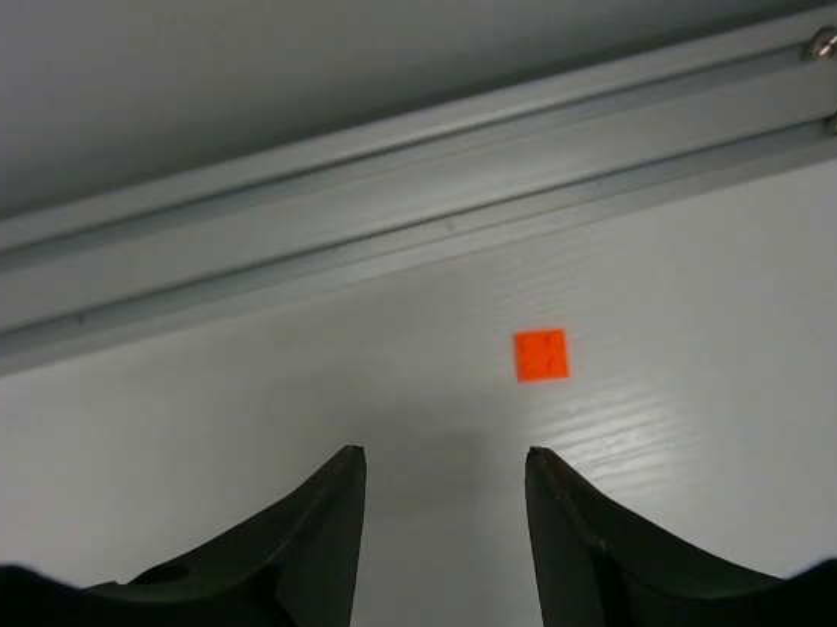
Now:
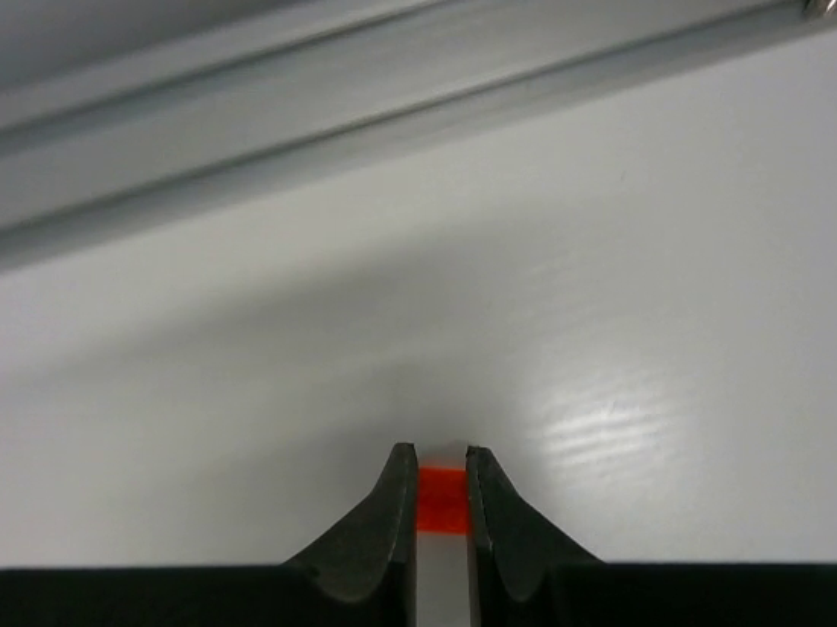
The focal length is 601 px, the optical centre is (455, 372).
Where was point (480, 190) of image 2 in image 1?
[569, 275]
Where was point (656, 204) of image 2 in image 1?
[708, 290]
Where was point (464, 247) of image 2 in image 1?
[557, 320]
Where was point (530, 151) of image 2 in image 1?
[609, 245]
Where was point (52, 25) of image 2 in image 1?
[220, 127]
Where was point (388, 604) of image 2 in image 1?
on the gripper
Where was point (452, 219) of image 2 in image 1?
[547, 298]
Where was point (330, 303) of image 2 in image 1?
[449, 362]
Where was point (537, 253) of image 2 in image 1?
[614, 326]
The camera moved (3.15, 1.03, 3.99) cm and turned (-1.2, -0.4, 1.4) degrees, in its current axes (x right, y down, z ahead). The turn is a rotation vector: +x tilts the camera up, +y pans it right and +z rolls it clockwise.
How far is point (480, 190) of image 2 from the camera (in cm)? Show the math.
Same point in image 1: (569, 275)
Lens distortion: small
Corrected for the turn = (569, 275) rotated by (1.2, 0.4, -1.4) degrees = (571, 259)
Parallax in x = 571 - 480 = 91 px
Pixels from centre = 571 - 455 = 116 px
Depth = (focal length × move right - pixels from centre × move ahead) / parallax = (601 × 3.15 - 116 × 3.99) / 91 = (1893.15 - 462.84) / 91 = 1430.31 / 91 = 15.7 cm
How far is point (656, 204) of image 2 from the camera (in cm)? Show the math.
Same point in image 1: (708, 290)
Lens distortion: small
Corrected for the turn = (708, 290) rotated by (1.2, 0.4, -1.4) degrees = (712, 271)
Parallax in y = 271 - 204 = 67 px
Pixels from centre = 271 - 372 = -101 px
Depth = (focal length × move down - pixels from centre × move ahead) / parallax = (601 × 1.03 - (-101) × 3.99) / 67 = (619.03 - (-402.99)) / 67 = 1022.02 / 67 = 15.3 cm
